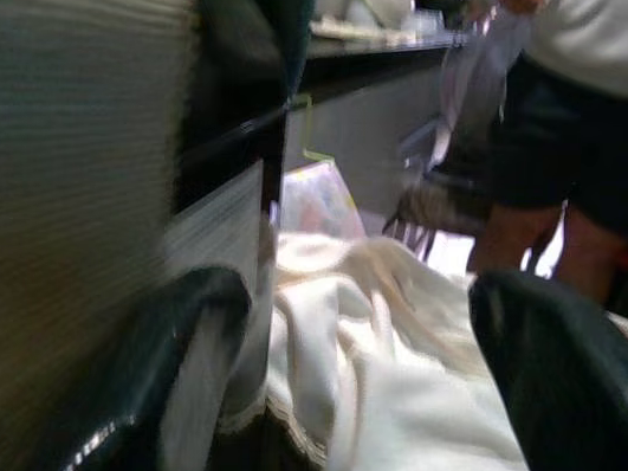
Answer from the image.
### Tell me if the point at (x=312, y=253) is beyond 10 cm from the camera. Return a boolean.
true

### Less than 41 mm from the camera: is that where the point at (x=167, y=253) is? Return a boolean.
false

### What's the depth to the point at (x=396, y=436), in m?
0.230 m

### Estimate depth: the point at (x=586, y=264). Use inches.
43.5 in

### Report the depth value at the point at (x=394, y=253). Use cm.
29.6 cm

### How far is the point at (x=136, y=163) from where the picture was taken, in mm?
73 mm

